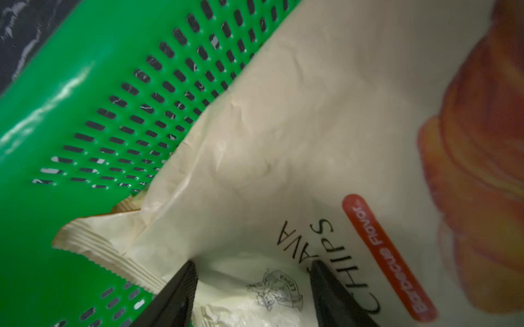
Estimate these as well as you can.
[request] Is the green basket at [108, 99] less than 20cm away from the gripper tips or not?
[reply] yep
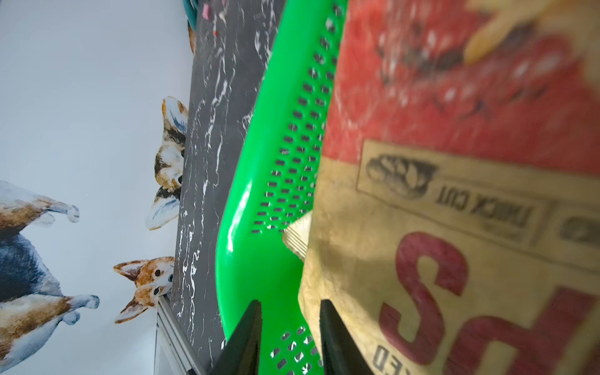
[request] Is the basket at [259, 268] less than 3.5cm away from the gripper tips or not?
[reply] nope
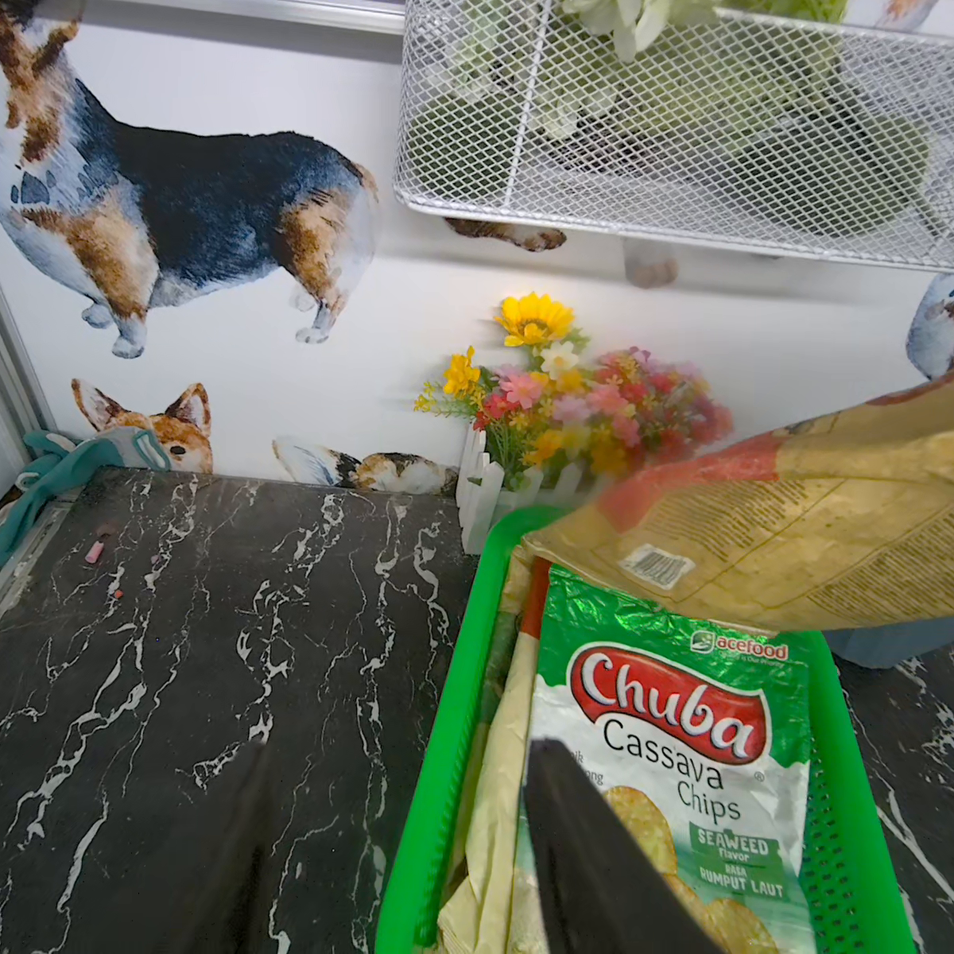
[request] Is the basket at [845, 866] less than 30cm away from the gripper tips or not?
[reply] nope
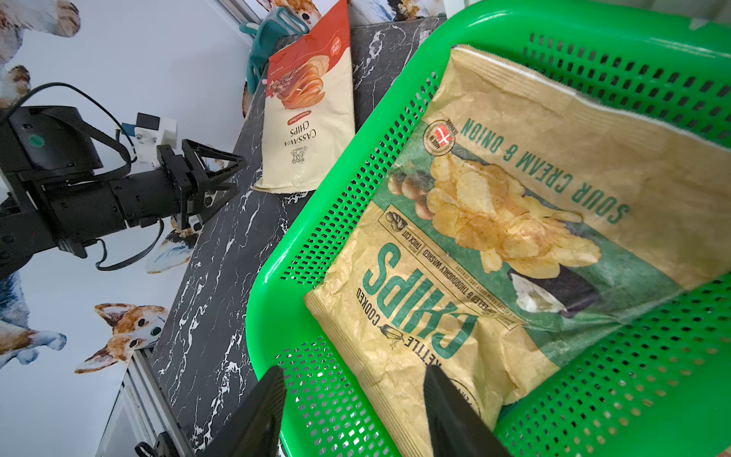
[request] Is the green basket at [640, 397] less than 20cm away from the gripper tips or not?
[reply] yep
